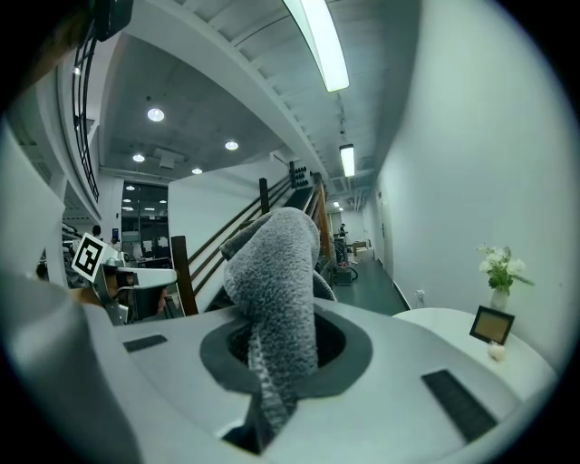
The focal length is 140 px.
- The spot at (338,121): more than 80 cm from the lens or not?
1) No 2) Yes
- 2
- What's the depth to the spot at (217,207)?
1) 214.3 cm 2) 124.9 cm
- 1
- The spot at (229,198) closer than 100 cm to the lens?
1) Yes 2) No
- 2
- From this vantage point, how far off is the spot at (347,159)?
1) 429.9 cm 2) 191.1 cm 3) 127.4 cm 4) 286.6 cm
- 2
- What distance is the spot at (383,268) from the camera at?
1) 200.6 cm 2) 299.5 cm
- 2
